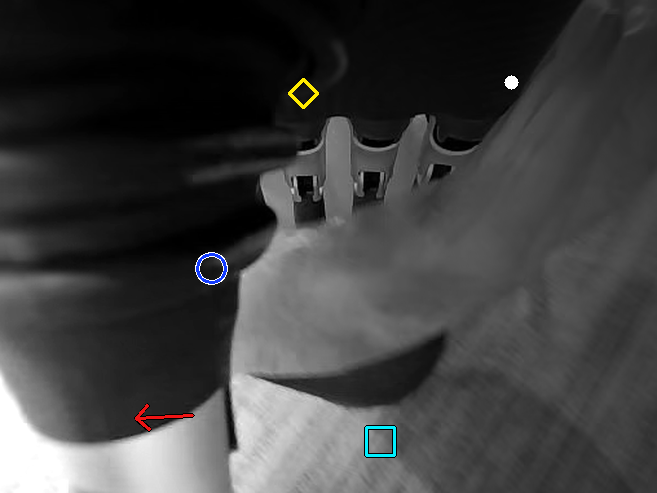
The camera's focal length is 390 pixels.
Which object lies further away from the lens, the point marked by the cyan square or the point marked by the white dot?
the point marked by the cyan square
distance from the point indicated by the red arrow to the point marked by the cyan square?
34.1 centimeters
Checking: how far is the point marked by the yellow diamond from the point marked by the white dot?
4.2 centimeters
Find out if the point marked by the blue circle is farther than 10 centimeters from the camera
no
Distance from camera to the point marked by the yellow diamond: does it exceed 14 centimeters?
no
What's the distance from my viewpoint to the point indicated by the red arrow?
6.2 centimeters
